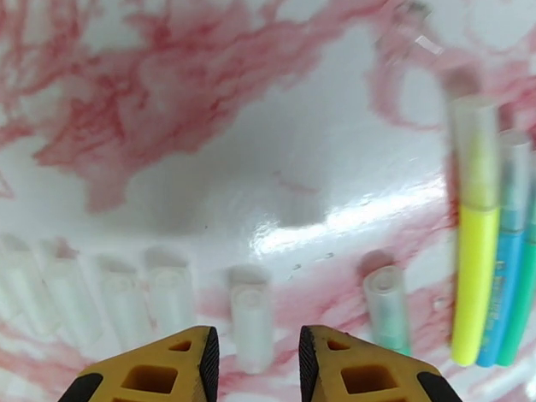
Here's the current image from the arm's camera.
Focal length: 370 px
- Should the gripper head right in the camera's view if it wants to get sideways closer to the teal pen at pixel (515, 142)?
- Yes.
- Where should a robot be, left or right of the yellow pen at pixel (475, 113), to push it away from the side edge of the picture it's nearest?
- Right.
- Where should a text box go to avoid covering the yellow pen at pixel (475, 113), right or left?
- Left.
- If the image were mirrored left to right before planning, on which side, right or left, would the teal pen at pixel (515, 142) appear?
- Left.
